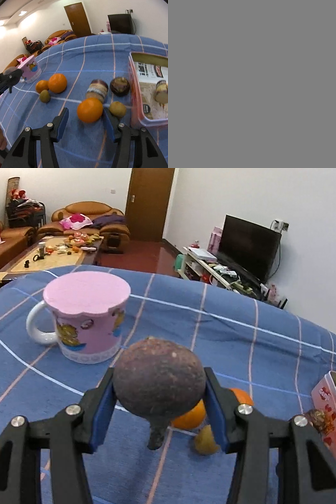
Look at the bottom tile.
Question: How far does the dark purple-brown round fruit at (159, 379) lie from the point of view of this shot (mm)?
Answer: ~88 millimetres

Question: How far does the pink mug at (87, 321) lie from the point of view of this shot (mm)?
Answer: ~185 millimetres

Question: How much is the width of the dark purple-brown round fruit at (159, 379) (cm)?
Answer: ~4.6 centimetres

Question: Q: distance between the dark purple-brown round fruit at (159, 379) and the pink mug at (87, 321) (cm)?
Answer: ~12.3 centimetres

